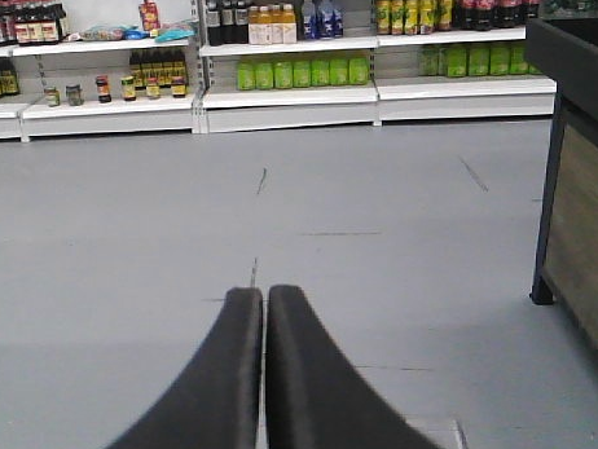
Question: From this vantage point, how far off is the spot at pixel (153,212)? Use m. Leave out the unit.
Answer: 2.369

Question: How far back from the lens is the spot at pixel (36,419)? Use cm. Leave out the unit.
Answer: 143.7

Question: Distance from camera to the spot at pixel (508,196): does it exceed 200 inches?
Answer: no

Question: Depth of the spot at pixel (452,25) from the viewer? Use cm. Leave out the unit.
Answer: 318.5

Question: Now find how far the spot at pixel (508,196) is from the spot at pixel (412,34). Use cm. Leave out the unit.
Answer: 111.1

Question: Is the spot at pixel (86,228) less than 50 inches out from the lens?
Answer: no

